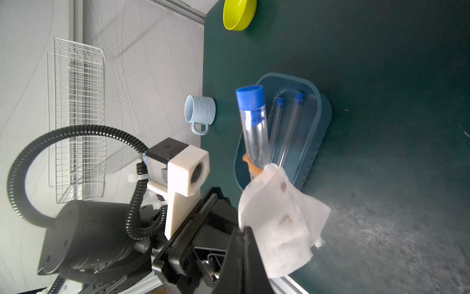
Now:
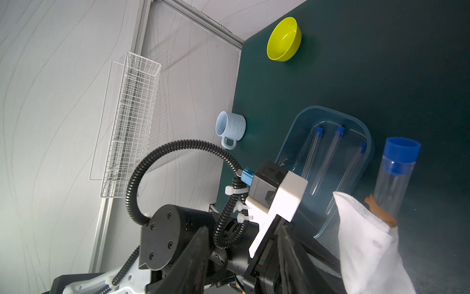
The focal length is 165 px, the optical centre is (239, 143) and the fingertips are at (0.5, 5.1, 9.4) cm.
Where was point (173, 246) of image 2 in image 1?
[68, 243]
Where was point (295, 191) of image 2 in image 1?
[186, 163]
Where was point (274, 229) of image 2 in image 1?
[200, 208]
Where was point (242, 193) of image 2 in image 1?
[148, 178]
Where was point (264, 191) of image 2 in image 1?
[159, 170]
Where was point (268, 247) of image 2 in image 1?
[185, 227]
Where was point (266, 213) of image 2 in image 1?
[166, 193]
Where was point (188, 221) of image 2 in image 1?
[93, 215]
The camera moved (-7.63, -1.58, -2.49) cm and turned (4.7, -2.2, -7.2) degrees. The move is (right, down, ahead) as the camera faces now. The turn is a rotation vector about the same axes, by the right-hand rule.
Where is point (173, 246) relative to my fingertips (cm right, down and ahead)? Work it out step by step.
In image 1: (68, 243)
Lens distortion: small
With the camera's turn undone = (68, 243) rotated by (-4.7, 2.2, 7.2) degrees = (61, 235)
Shift in x = 61 − 173 = -112 px
Pixels from centre = 61 − 239 = -178 px
Depth = (focal length × move right − pixels from centre × move ahead) / shift = (165 × (-7.63) − (-178) × (-2.49)) / (-112) = (-1258.95 − 443.22) / (-112) = -1702.17 / (-112) = 15.2 cm
Right of the camera ≈ -6.0 cm
Down from the camera ≈ 8.8 cm
Offset = (right, down, depth) − fingertips = (-6.0, 8.8, 15.2) − (0.5, 5.1, 9.4) = (-6.5, 3.7, 5.8) cm
Between the fingers? no
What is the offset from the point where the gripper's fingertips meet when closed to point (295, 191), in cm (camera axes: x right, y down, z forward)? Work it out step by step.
In image 1: (186, 163)
Lens distortion: small
With the camera's turn undone = (186, 163) rotated by (-4.7, 2.2, 7.2) degrees = (189, 170)
Shift in x = 189 − 295 = -106 px
Pixels from centre = 189 − 239 = -50 px
Depth = (focal length × move right − pixels from centre × move ahead) / shift = (165 × (-7.63) − (-50) × (-2.49)) / (-106) = (-1258.95 − 124.5) / (-106) = -1383.45 / (-106) = 13.1 cm
Right of the camera ≈ 4.4 cm
Down from the camera ≈ 3.5 cm
Offset = (right, down, depth) − fingertips = (4.4, 3.5, 13.1) − (0.5, 5.1, 9.4) = (3.9, -1.6, 3.7) cm
Between the fingers? no
